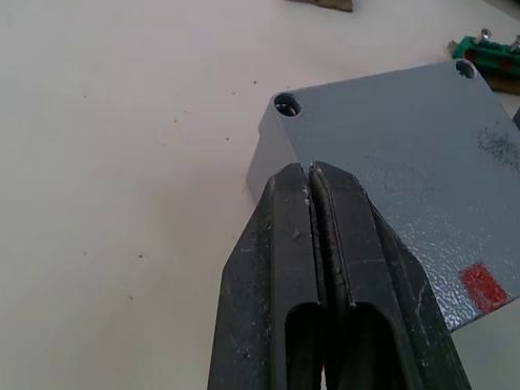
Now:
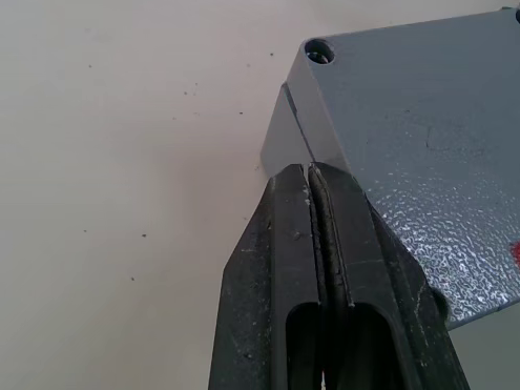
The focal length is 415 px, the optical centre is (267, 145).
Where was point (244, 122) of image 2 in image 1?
[229, 149]
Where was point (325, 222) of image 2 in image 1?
on the gripper
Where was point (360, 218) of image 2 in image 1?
on the gripper
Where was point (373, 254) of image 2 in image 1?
on the gripper
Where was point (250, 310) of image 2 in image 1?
on the gripper
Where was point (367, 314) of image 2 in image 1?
on the gripper
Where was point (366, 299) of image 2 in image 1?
on the gripper
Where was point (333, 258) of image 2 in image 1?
on the gripper
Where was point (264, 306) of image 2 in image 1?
on the gripper
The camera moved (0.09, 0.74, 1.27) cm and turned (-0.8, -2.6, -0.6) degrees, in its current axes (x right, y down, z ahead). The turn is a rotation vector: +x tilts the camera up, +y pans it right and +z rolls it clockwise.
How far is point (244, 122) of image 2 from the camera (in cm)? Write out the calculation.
In image 1: (229, 149)
Lens distortion: small
Corrected for the turn = (229, 149) rotated by (0.8, 2.6, 0.6) degrees = (248, 143)
Parallax in y = 143 - 122 = 21 px
Pixels from centre = 143 - 145 = -2 px
Depth = (focal length * move down - pixels from centre * move ahead) / parallax = (415 * 0.74 - (-2) * 1.27) / 21 = (307.1 - (-2.54)) / 21 = 309.64 / 21 = 14.7 cm
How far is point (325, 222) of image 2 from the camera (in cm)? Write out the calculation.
In image 1: it moves with the camera, so can't triangulate
Estimated depth: about 7.7 cm
